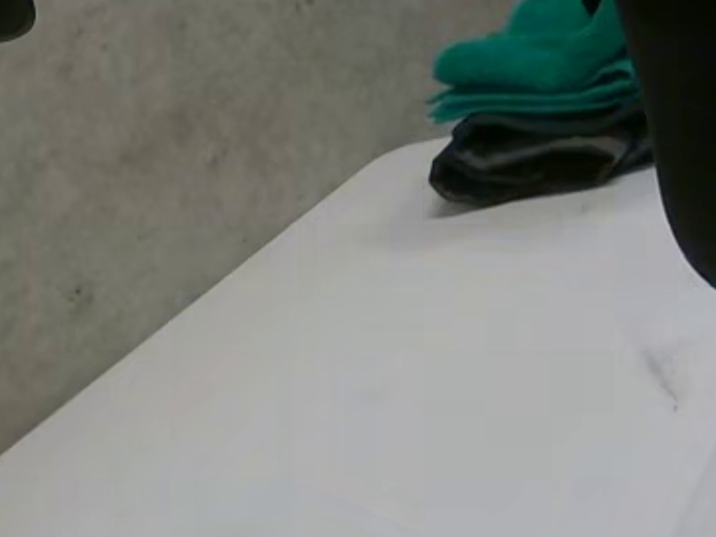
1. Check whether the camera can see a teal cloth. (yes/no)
yes
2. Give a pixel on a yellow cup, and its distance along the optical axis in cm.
can't see any yellow cup
